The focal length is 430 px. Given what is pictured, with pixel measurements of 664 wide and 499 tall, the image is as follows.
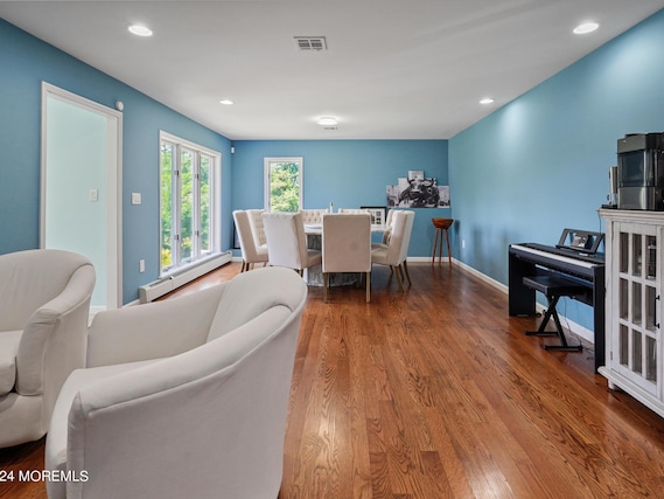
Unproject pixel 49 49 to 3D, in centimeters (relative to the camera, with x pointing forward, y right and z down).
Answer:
(332, -213, -151)

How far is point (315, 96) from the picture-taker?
4.82 m

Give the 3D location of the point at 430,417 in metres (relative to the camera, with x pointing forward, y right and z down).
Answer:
(2.13, 0.49, 0.84)

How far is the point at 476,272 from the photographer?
20.8ft

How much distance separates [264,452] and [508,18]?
290 cm

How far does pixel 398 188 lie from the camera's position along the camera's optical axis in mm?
7964

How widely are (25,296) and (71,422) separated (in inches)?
68.2

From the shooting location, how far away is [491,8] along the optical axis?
2614 millimetres

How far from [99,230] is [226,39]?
230cm

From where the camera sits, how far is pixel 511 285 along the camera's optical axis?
4.01 metres

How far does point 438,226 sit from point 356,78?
12.5ft

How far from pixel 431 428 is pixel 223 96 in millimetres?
4169

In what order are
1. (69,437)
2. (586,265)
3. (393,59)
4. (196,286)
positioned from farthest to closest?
(196,286) > (393,59) > (586,265) > (69,437)

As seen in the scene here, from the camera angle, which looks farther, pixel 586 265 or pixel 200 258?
pixel 200 258

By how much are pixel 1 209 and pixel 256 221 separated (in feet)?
11.7

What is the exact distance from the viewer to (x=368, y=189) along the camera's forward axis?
8.01m

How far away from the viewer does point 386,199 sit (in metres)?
7.99

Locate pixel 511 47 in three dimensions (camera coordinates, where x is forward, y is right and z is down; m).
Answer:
(3.26, 1.38, -1.55)

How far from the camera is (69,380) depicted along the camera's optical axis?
1470mm

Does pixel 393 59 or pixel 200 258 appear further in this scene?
pixel 200 258

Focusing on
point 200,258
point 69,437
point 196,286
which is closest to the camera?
point 69,437

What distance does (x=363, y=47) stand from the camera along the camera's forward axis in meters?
3.29

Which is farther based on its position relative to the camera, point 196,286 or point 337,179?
point 337,179
